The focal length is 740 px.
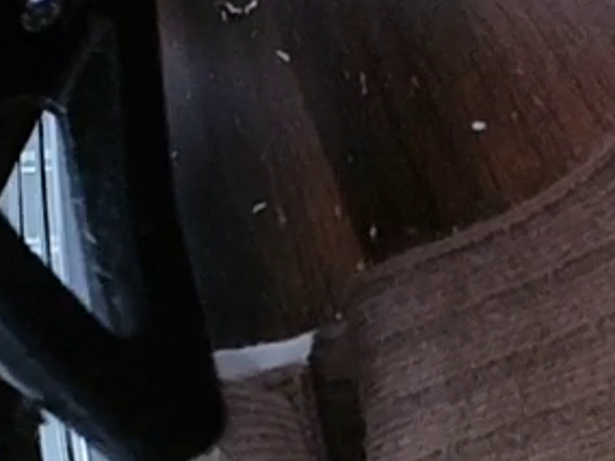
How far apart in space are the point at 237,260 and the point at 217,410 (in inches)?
2.23

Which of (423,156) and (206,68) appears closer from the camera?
(423,156)

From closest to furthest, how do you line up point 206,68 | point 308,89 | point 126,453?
point 126,453
point 308,89
point 206,68

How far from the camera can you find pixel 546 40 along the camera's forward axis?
8.6cm

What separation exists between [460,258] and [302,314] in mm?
36

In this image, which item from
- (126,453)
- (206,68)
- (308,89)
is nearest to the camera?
(126,453)

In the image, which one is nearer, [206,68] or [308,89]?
[308,89]

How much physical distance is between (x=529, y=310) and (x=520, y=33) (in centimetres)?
3.6

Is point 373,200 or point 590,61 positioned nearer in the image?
point 590,61

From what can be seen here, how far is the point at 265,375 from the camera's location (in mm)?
97

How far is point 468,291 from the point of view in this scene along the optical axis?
0.088 m

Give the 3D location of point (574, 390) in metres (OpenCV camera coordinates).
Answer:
(0.029, 0.017, 0.075)

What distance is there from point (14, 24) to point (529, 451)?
0.084 metres

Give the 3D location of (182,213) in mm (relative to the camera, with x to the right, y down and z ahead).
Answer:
(-27, -4, 159)

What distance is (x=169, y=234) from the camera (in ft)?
0.301

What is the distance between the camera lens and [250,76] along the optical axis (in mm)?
144

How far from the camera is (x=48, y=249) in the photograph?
23.7 cm

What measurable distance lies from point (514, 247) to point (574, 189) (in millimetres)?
10

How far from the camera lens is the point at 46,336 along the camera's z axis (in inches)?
2.80

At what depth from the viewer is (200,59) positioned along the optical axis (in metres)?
0.165

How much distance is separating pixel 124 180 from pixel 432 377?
0.046m

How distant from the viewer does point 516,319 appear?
0.083 meters

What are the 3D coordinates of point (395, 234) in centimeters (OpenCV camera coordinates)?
(1.2, 0.1, 10.4)
